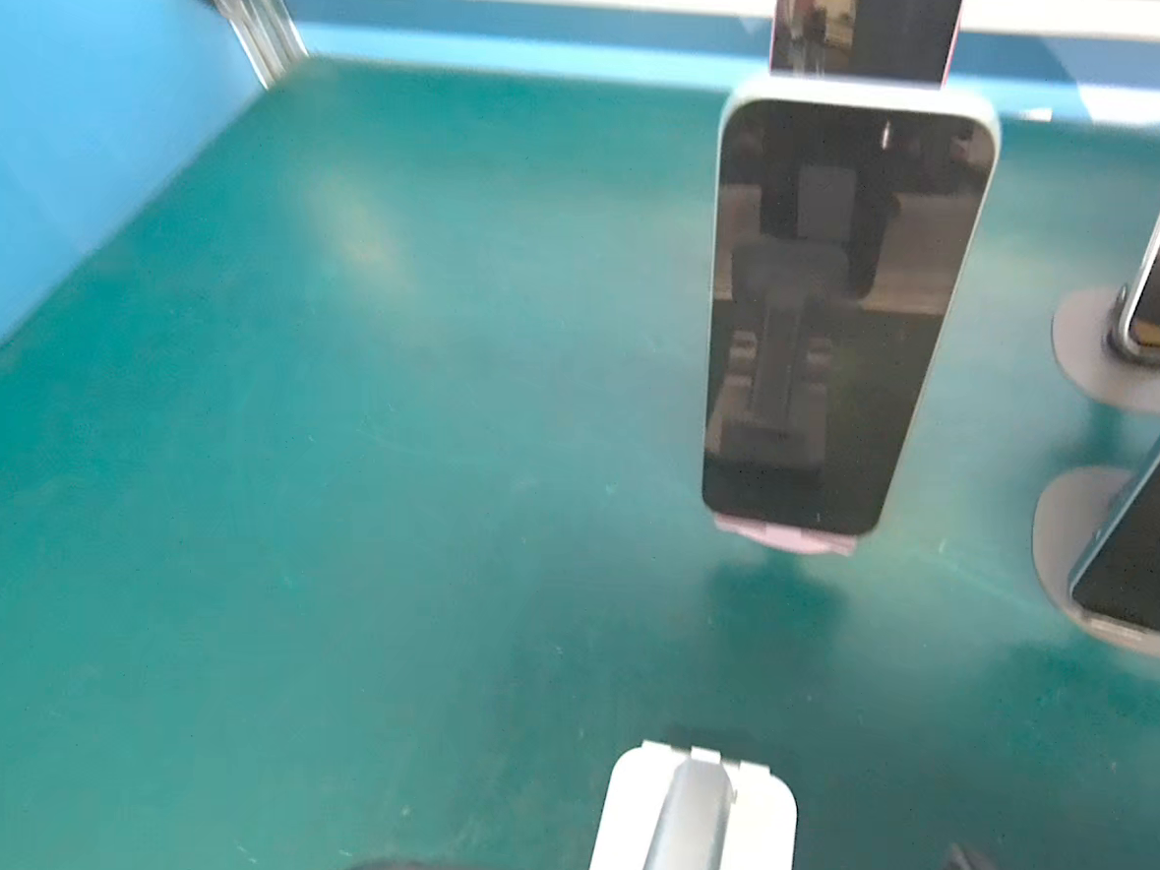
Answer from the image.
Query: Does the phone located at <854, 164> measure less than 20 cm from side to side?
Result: yes
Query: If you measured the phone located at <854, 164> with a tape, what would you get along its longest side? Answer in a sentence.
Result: I'd put the phone located at <854, 164> at 14.3 cm.
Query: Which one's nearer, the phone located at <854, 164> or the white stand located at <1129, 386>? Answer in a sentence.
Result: The phone is the nearer one.
